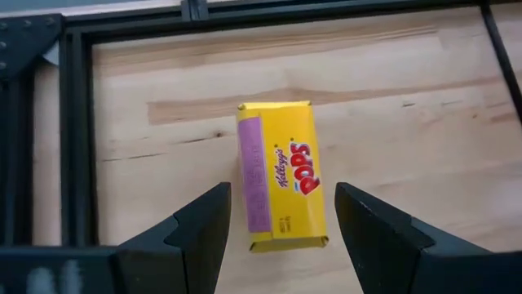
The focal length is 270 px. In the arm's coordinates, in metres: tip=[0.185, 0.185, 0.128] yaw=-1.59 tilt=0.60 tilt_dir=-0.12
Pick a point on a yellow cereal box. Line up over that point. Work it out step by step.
Yellow cereal box: at (280, 176)
Going straight down, the gripper lands at: (281, 198)
Offset right in the image ≈ 0.001 m
Offset up in the image ≈ 0.011 m
Image right, in the arm's axes = (cos(yaw), sin(yaw)) = (cos(-1.59), sin(-1.59)) = (-0.019, -1.000)
Image up, in the arm's axes = (-sin(yaw), cos(yaw)) = (1.000, -0.019)
Move = offset right * image right + offset up * image up = 0.001 * (-0.019, -1.000) + 0.011 * (1.000, -0.019) = (0.011, -0.001) m
New position = tip + move = (0.185, 0.185) + (0.011, -0.001) = (0.196, 0.184) m
Length of the move = sqrt(0.011^2 + (-0.001)^2) = 0.011 m
Already lined up (within 0.02 m)? 0.011 < 0.02, so yes
